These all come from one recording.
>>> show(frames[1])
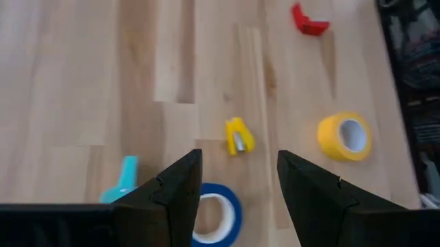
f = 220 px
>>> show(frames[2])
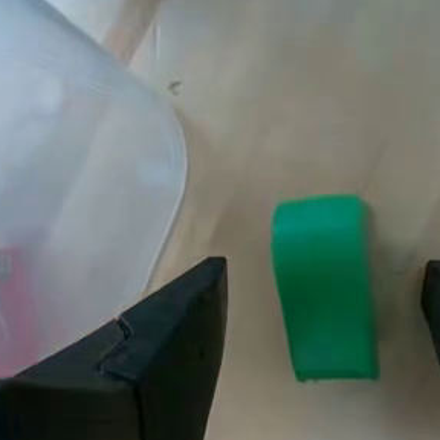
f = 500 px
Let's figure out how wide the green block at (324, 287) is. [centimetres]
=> 1.7 cm
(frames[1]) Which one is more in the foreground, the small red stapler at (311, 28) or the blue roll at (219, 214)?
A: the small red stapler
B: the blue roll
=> B
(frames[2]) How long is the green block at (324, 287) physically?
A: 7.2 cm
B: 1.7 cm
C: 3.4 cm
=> C
